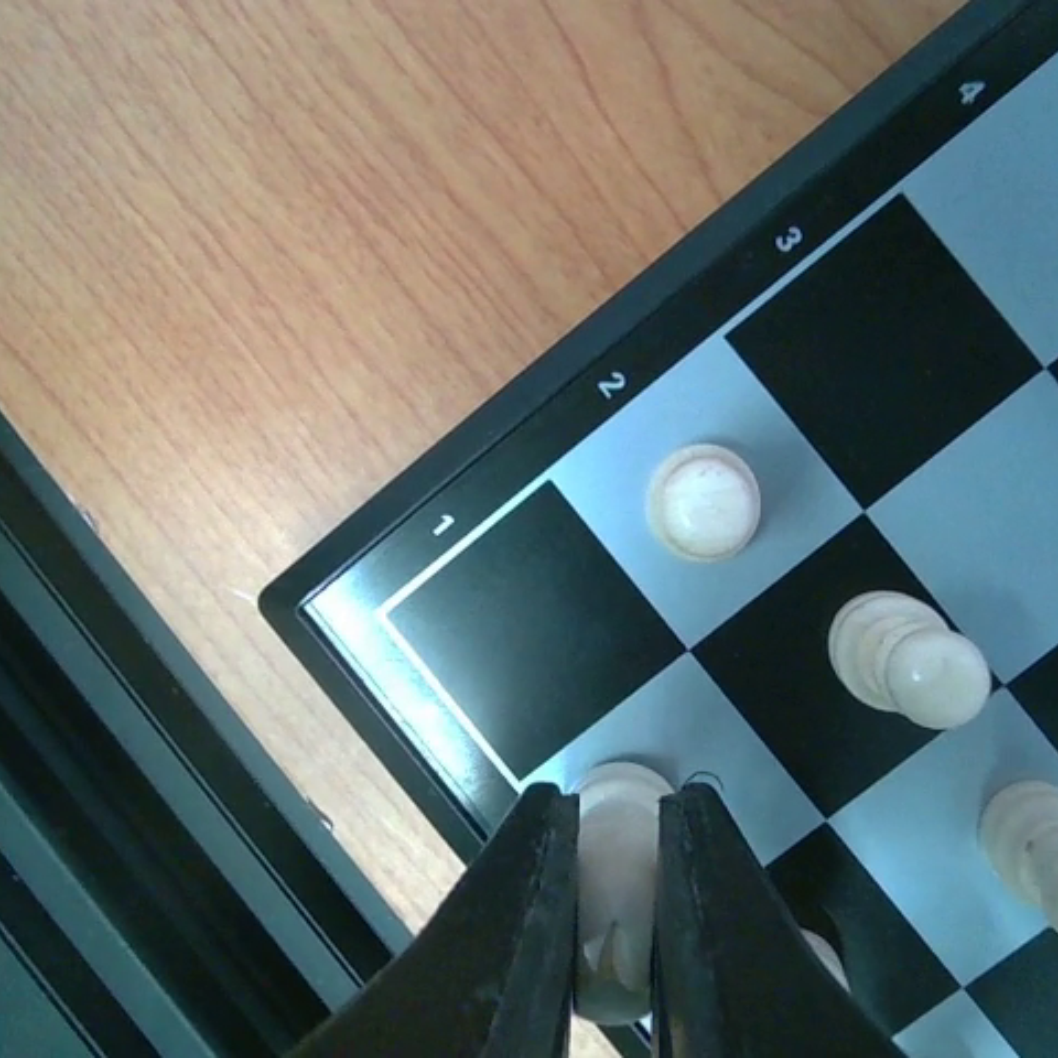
**For my lab report, what is the width of the black corner square, in inches? Answer in JSON.**
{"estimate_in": 1.2}

**Tell me which of the pawn and the black corner square is more distant from the lens. Answer in JSON.**
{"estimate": "black corner square"}

**Let me know the depth of the black frame rail. (Unit: inches) Answer in JSON.**
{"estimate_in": 6.5}

